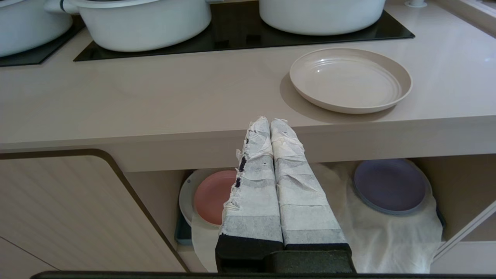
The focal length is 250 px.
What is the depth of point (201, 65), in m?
0.544
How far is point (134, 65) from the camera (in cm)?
56.6
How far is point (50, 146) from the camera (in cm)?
41.6
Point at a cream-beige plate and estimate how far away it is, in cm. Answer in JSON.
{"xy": [352, 80], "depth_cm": 46.1}
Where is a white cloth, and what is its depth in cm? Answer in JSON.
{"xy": [393, 241], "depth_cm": 71.2}
